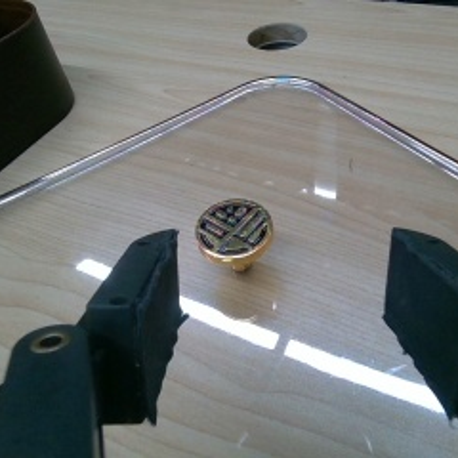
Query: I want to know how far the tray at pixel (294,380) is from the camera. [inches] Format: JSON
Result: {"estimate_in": 6.2}
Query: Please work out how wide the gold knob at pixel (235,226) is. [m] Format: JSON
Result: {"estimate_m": 0.031}
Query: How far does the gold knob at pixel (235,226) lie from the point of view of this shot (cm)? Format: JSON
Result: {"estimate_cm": 17.4}
